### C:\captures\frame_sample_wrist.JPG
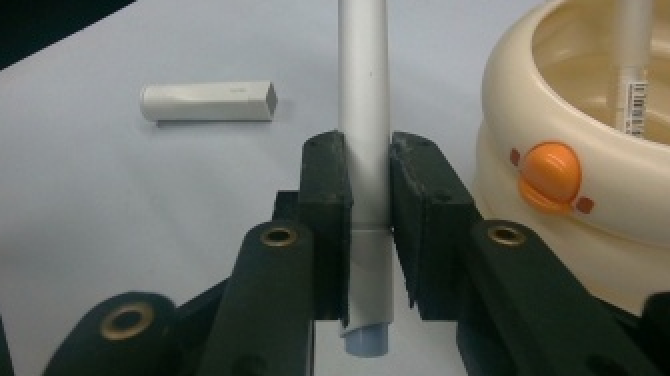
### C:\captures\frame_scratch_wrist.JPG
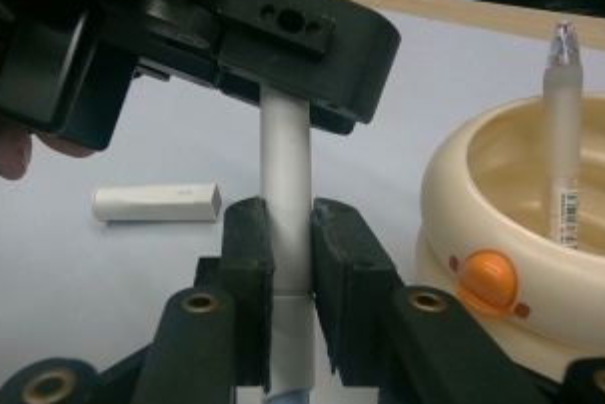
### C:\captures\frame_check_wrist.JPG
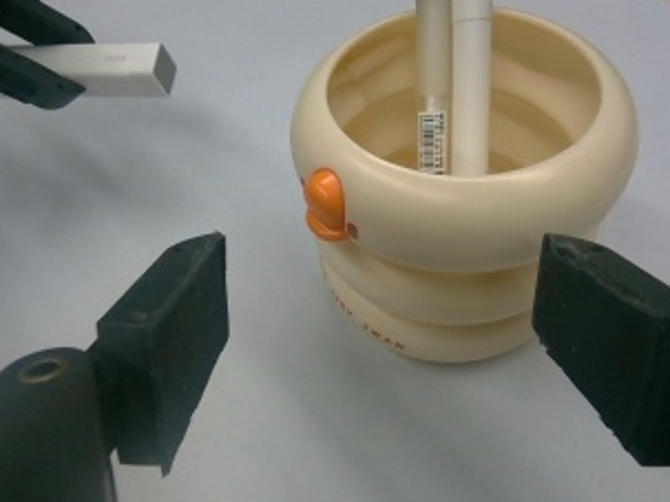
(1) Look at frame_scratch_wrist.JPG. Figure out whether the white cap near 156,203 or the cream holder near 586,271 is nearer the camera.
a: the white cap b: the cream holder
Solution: b
